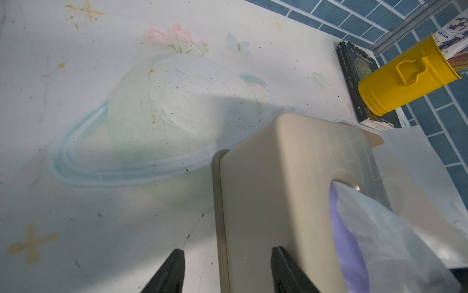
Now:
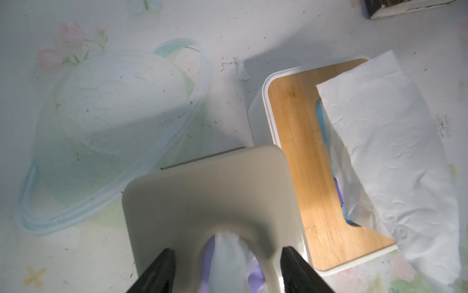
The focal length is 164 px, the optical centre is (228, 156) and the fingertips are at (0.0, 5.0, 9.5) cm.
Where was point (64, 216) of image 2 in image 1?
[115, 173]
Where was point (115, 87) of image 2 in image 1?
[205, 82]
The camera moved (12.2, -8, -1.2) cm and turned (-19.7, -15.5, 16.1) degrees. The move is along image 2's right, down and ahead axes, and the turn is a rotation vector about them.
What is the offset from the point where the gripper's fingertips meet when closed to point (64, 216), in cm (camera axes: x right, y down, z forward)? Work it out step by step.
Match in image 1: (115, 173)
Lens distortion: small
Corrected for the turn = (115, 173) rotated by (19.7, 15.5, -16.1) degrees = (172, 139)
Parallax in x = 172 - 64 = 108 px
Pixels from centre = 172 - 228 = -56 px
Depth = (focal length · move right - pixels from centre · move ahead) / parallax = (164 · 12.2 - (-56) · (-1.2)) / 108 = (2000.8 - 67.2) / 108 = 1933.6 / 108 = 17.9 cm
Right of the camera ≈ -17.9 cm
Down from the camera ≈ 6.0 cm
From the fingertips = (right, down, depth) - fingertips = (-17.9, 6.0, 17.9) - (0.0, 5.0, 9.5) = (-17.9, 1.0, 8.4) cm
Would the fingertips close on that exact spot? no
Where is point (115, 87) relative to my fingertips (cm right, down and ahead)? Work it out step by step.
Match in image 1: (205, 82)
Lens distortion: small
Corrected for the turn = (205, 82) rotated by (19.7, 15.5, -16.1) degrees = (216, 7)
Parallax in x = 216 - 115 = 101 px
Pixels from centre = 216 - 228 = -12 px
Depth = (focal length · move right - pixels from centre · move ahead) / parallax = (164 · 12.2 - (-12) · (-1.2)) / 101 = (2000.8 - 14.4) / 101 = 1986.4 / 101 = 19.7 cm
Right of the camera ≈ -13.5 cm
Down from the camera ≈ -7.9 cm
From the fingertips = (right, down, depth) - fingertips = (-13.5, -7.9, 19.7) - (0.0, 5.0, 9.5) = (-13.5, -12.9, 10.2) cm
Would the fingertips close on that exact spot? no
